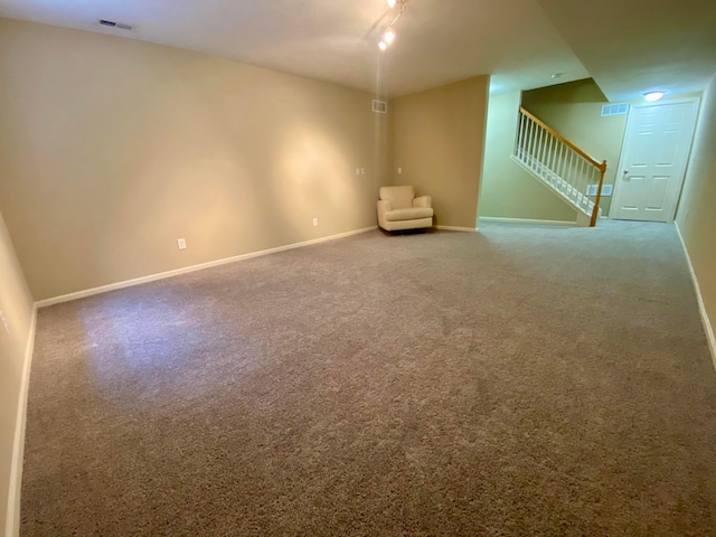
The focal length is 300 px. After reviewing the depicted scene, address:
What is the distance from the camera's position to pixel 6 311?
1743mm

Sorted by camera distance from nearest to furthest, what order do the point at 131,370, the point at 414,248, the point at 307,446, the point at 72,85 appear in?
the point at 307,446, the point at 131,370, the point at 72,85, the point at 414,248

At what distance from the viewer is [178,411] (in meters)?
1.42

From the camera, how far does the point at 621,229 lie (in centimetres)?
502

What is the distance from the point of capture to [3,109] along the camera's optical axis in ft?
7.94

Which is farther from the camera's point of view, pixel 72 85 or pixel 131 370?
pixel 72 85

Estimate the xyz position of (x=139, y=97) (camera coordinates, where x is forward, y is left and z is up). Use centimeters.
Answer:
(298, 214, 167)

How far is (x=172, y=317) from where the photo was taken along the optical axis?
2.40m

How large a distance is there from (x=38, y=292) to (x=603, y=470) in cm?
408

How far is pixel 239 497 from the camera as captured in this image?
1017 mm

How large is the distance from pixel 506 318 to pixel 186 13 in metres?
3.48

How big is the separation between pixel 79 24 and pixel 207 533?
375cm

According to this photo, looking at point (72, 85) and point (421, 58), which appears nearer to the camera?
point (72, 85)

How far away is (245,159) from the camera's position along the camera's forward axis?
151 inches

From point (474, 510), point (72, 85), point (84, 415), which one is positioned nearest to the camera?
point (474, 510)

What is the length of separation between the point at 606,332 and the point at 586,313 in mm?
275

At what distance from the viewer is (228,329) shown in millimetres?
2166

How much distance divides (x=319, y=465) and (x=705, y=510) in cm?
122

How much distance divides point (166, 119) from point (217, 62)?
0.91 m

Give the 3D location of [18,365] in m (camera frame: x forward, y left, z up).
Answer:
(1.60, 1.79, -0.51)

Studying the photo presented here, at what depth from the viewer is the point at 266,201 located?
4.17 meters

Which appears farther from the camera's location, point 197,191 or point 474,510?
point 197,191

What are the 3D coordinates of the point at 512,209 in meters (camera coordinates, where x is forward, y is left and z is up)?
(6.02, -3.06, 1.16)
